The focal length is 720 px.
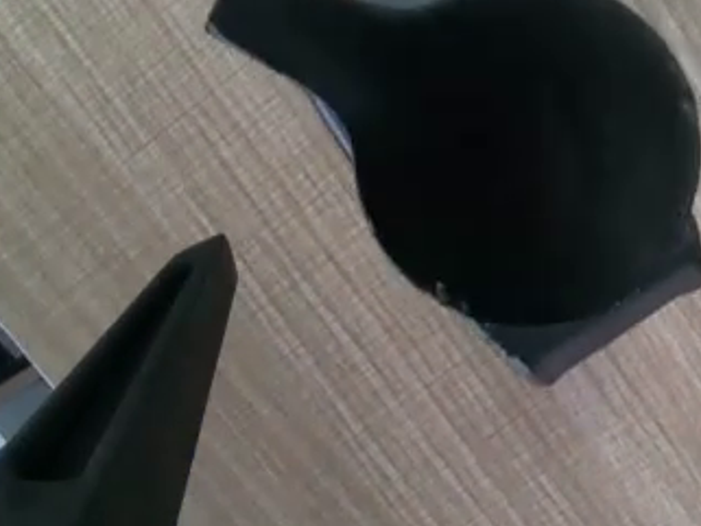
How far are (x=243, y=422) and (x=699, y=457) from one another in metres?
0.135

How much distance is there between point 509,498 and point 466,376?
0.040 meters

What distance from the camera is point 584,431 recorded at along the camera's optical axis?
19.9 centimetres

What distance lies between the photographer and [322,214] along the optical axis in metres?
0.201

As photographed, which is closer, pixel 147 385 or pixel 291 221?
pixel 147 385

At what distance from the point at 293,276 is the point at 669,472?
0.124 m

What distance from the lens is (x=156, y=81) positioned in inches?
7.97

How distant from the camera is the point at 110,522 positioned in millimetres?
80

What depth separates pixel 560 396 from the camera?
0.653 ft

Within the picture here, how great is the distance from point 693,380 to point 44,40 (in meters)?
0.202

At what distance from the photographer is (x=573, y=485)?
0.662 feet

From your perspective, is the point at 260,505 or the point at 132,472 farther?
the point at 260,505

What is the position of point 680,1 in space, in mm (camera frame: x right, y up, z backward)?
(87, 70, -181)

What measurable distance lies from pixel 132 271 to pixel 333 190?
62 mm

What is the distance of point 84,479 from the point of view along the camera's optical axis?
3.09 inches

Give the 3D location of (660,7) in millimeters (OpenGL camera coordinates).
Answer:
(82, 68, -182)

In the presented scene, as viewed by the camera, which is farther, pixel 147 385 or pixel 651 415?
pixel 651 415

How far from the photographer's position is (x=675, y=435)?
195mm

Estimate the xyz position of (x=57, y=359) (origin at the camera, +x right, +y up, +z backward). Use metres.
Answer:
(-0.083, -0.028, -0.219)

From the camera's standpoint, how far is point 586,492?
201mm

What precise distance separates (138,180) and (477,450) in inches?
4.81
